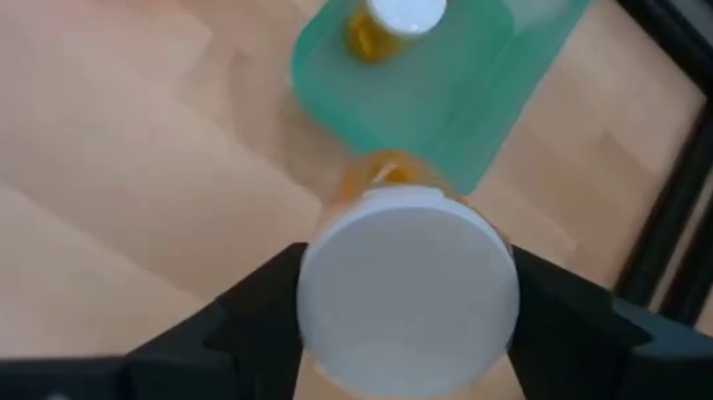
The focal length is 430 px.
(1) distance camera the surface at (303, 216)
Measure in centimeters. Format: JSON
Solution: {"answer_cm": 28.9}
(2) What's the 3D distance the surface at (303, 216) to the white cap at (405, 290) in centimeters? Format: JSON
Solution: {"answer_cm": 20.6}
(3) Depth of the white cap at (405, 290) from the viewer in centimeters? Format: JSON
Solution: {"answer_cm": 8.8}
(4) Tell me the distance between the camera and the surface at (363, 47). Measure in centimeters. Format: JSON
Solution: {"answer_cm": 28.0}
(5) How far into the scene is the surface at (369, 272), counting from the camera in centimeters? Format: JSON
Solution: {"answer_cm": 8.7}
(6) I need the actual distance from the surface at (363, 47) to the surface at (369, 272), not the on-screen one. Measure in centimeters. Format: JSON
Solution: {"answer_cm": 22.4}
